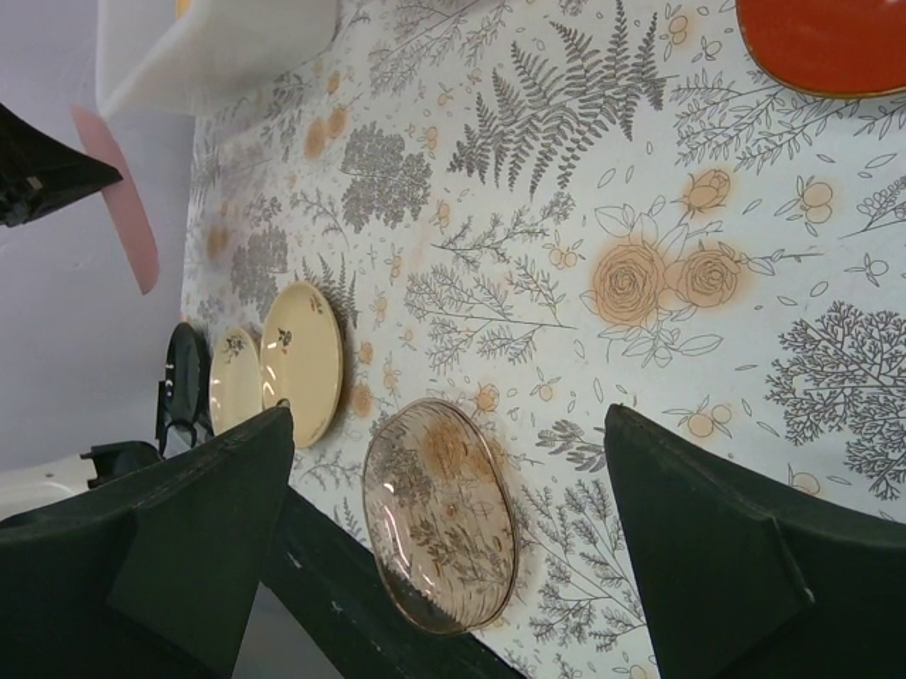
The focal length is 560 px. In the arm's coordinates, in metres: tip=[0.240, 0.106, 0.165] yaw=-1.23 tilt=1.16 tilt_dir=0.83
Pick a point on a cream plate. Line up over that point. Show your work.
Cream plate: at (300, 338)
Where the gripper would land: (700, 403)
Offset right in the image ≈ -0.378 m
Offset up in the image ≈ 0.053 m
Image right, in the arm's axes = (cos(yaw), sin(yaw)) = (cos(-1.23), sin(-1.23)) = (0.334, -0.942)
Image up, in the arm's axes = (-sin(yaw), cos(yaw)) = (0.942, 0.334)
Move = offset right * image right + offset up * image up = -0.378 * (0.334, -0.942) + 0.053 * (0.942, 0.334) = (-0.076, 0.374) m
New position = tip + move = (0.240, 0.106) + (-0.076, 0.374) = (0.164, 0.480) m
Length of the move = sqrt((-0.076)^2 + 0.374^2) = 0.382 m
Lined up to begin with (within 0.02 m)? 0.382 >= 0.02, so no
